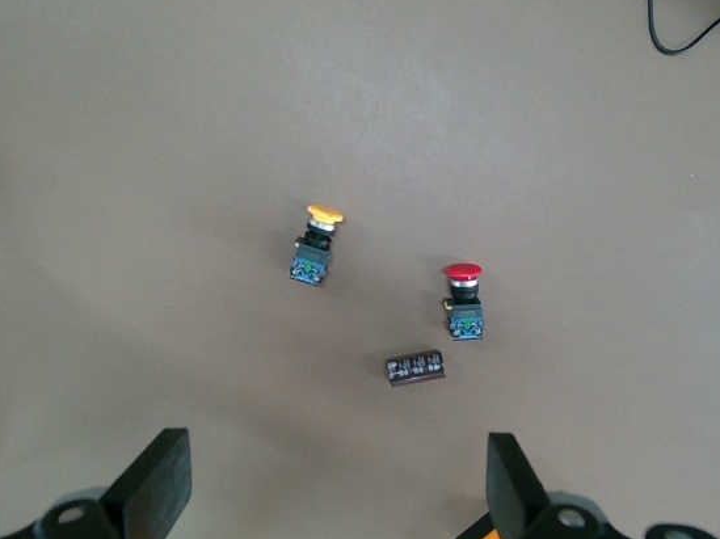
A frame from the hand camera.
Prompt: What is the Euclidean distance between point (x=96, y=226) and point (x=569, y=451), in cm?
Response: 60.0 cm

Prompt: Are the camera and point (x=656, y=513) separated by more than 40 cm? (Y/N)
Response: Y

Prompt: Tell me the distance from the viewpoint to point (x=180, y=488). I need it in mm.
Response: 146 mm

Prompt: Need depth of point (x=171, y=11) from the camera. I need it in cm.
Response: 52.4 cm

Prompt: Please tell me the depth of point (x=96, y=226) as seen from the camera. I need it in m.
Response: 0.570 m

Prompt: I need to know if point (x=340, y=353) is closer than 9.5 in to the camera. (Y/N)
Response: N

